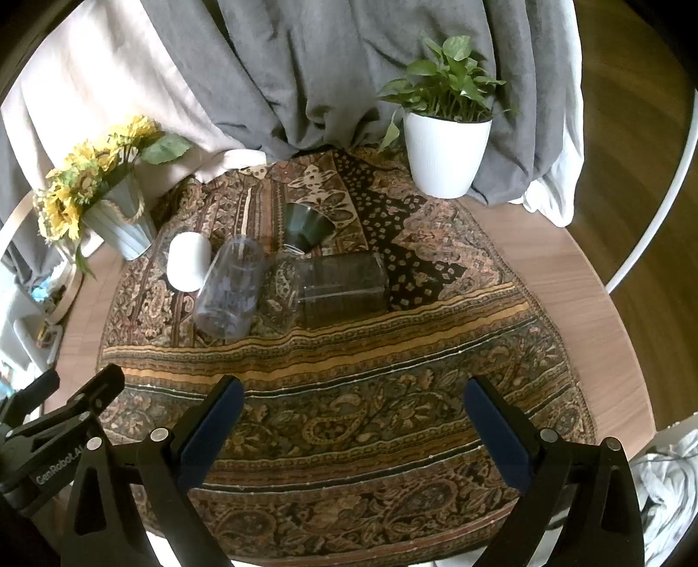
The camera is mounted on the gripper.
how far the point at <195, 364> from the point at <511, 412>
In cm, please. 32.7 centimeters.
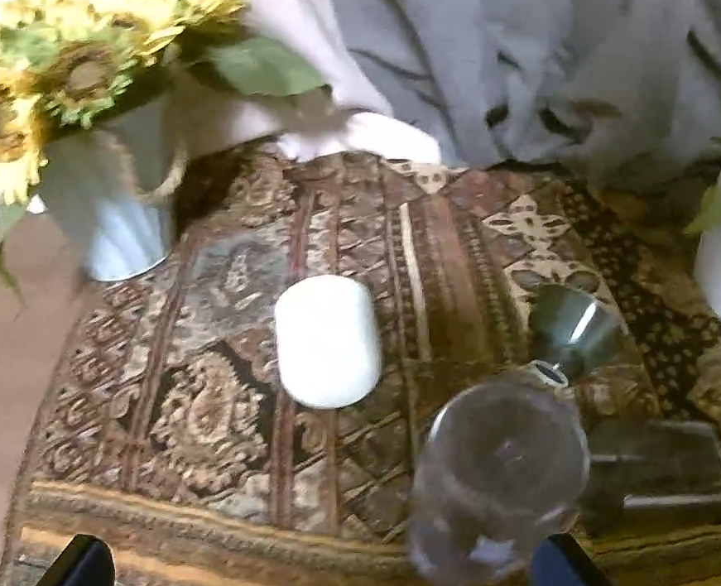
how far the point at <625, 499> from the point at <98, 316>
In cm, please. 42.2 centimeters.
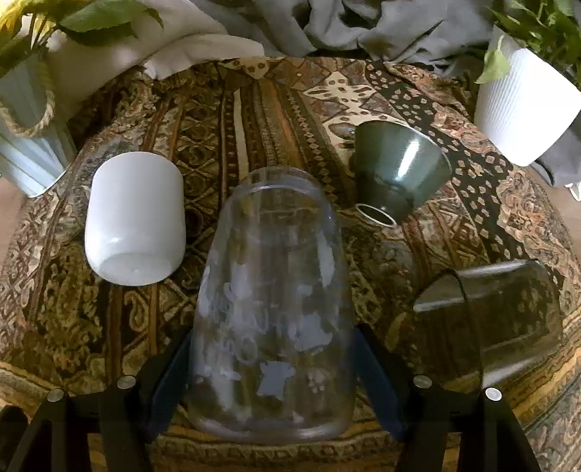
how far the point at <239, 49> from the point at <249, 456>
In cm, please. 41.9 centimeters.
